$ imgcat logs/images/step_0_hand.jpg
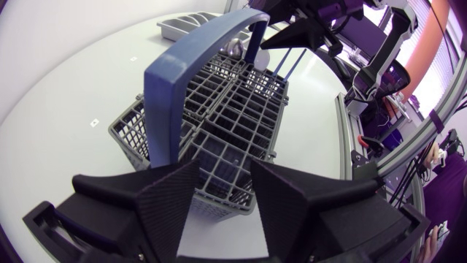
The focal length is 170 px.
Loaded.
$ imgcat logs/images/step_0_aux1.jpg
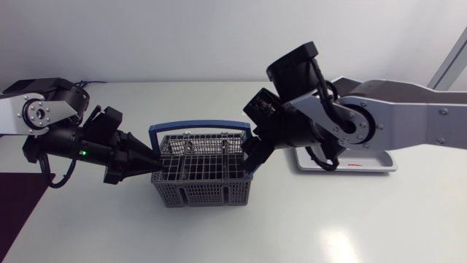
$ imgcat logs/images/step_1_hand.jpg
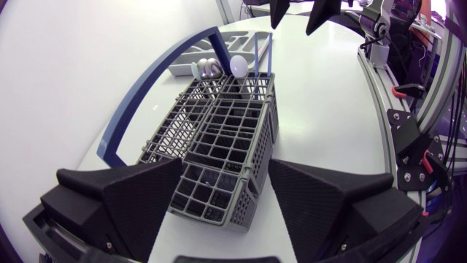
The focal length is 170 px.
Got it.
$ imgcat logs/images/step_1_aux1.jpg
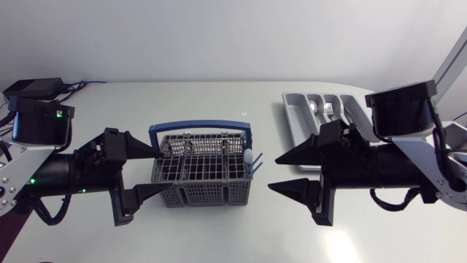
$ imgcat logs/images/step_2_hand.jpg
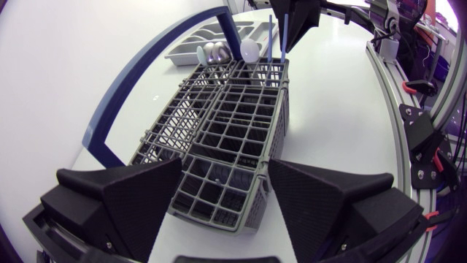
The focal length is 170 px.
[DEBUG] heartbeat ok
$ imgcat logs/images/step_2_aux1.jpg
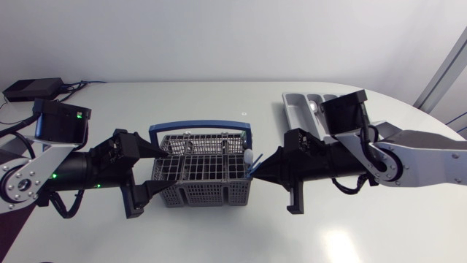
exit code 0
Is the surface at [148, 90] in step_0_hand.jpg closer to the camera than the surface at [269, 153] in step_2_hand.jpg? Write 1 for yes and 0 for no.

1

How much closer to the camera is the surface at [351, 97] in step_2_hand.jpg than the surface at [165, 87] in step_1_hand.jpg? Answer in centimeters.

30.4 cm

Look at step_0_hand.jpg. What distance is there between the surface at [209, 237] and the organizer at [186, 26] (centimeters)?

61.0 cm

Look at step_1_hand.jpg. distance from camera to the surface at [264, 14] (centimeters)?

114.2 cm

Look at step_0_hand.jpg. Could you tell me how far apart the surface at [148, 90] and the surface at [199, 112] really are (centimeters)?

10.2 cm

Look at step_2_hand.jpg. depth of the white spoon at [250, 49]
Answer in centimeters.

21.0 cm

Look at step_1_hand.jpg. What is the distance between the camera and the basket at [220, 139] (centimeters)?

18.8 cm

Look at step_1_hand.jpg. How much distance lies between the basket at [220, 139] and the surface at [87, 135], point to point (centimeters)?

64.1 cm

